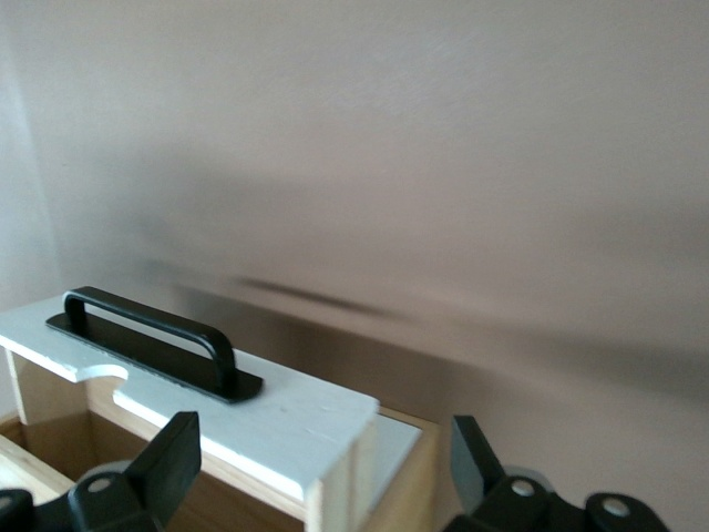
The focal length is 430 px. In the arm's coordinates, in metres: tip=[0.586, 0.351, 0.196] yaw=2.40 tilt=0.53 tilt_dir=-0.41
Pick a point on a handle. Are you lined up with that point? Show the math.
Handle: at (78, 298)
Where the gripper would land: (465, 282)
Gap right in the image ≈ -0.234 m
Gap up in the image ≈ -0.001 m
Image right, in the arm's axes = (cos(yaw), sin(yaw)) = (cos(2.40), sin(2.40)) = (-0.737, 0.675)
Image up, in the arm's axes = (-sin(yaw), cos(yaw)) = (-0.675, -0.737)
Move = gap right · image right + gap up · image up = -0.234 · (-0.737, 0.675) + (-0.001) · (-0.675, -0.737) = (0.173, -0.157) m
New position = tip + move = (0.586, 0.351) + (0.173, -0.157) = (0.759, 0.194) m
Distance to move = √(0.173² + (-0.157)²) = 0.234 m
Lined up (within 0.02 m)? 0.234 ≥ 0.02, so no
